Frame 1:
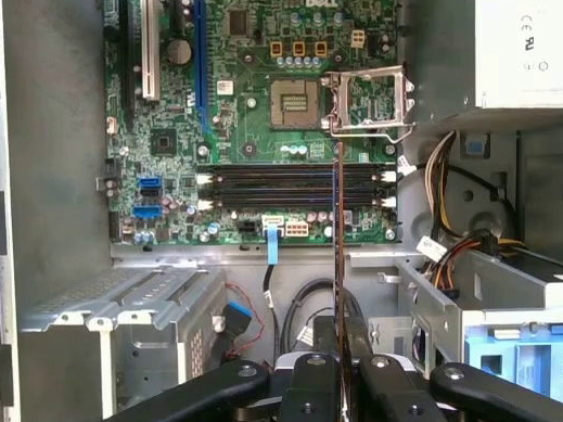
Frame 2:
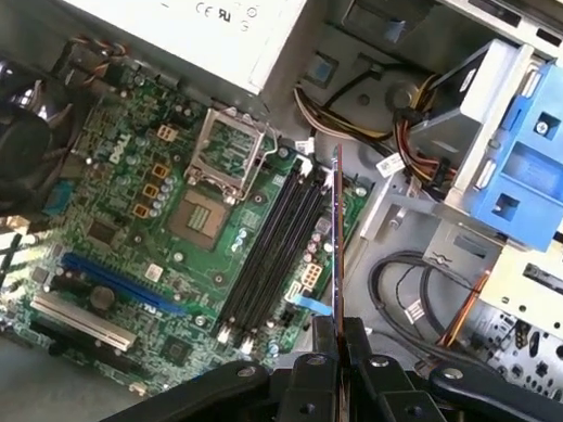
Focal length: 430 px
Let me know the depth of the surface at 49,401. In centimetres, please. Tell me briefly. It's about 33.1 cm away.
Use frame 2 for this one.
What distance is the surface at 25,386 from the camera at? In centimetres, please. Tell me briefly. About 33.4 cm from the camera.
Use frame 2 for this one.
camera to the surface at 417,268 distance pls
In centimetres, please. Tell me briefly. Maybe 36.7 cm.
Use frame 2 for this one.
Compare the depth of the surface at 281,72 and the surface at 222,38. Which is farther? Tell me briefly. I'd go with the surface at 281,72.
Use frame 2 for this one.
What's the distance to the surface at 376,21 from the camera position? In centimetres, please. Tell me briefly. It's about 20.8 cm away.
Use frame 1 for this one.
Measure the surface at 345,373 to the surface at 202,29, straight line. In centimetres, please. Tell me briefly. My estimate is 30.3 cm.
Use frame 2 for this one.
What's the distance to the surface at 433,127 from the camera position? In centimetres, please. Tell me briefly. I'd say 25.9 cm.
